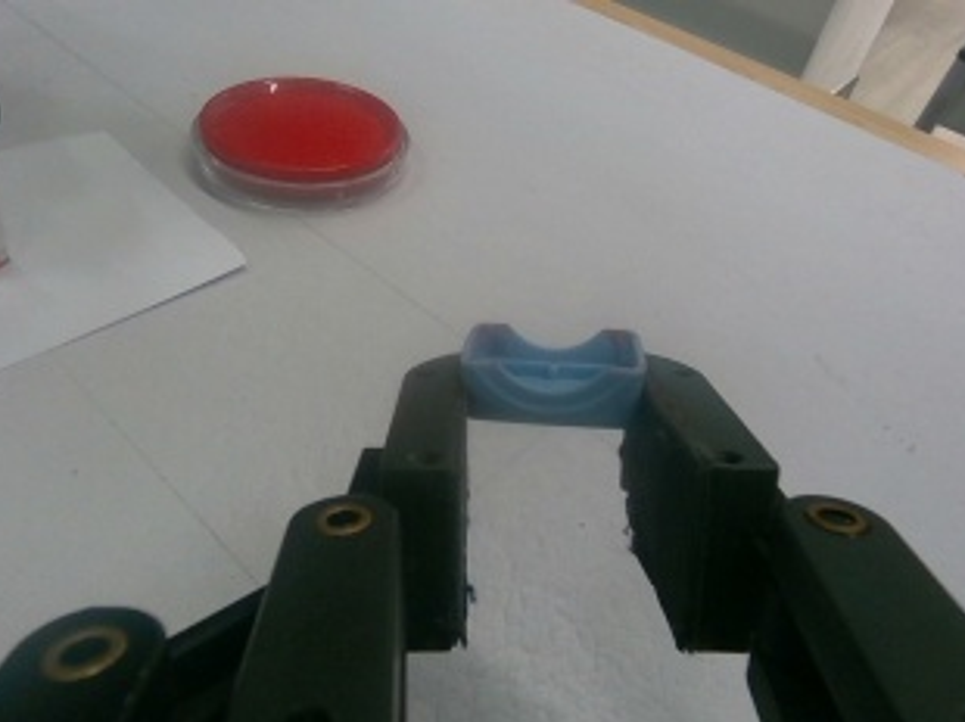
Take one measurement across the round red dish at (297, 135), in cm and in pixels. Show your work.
Actual span ≈ 7.5 cm
Opposite edges: (197, 141), (406, 141)
Apparent span = 406 - 197 = 209 px
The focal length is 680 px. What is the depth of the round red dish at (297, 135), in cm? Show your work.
Depth = focal length · actual span / apparent span = 680 · 7.5 / 209 = 24.4 cm
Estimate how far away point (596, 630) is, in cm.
15.0
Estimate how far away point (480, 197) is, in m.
0.266
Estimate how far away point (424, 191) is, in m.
0.264
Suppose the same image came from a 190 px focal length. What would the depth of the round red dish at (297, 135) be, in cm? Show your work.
Depth = focal length · actual span / apparent span = 190 · 7.5 / 209 = 6.8 cm
